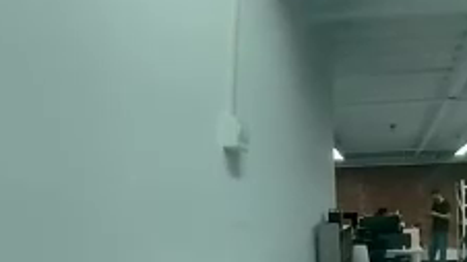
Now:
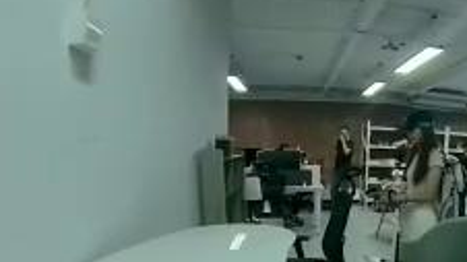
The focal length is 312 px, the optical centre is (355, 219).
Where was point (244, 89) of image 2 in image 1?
[342, 159]
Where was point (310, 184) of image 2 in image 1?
[410, 247]
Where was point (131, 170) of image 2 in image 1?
[268, 249]
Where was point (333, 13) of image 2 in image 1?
[423, 83]
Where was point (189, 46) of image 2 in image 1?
[305, 132]
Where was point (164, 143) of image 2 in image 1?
[291, 222]
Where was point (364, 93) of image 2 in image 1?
[456, 154]
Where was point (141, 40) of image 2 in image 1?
[272, 133]
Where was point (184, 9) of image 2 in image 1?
[300, 99]
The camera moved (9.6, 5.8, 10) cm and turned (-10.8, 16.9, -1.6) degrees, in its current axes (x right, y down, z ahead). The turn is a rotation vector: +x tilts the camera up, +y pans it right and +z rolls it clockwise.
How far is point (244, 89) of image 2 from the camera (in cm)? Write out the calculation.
Match in image 1: (342, 159)
Lens distortion: too large to triangulate
Depth ≈ 457.2 cm
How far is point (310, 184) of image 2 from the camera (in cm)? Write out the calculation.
Match in image 1: (410, 247)
Lens distortion: small
Corrected for the turn = (410, 247) rotated by (10.8, -16.9, 1.6) degrees = (317, 188)
Parallax in x = 317 - 310 = 7 px, too small to triangulate
Depth ≈ 460.8 cm
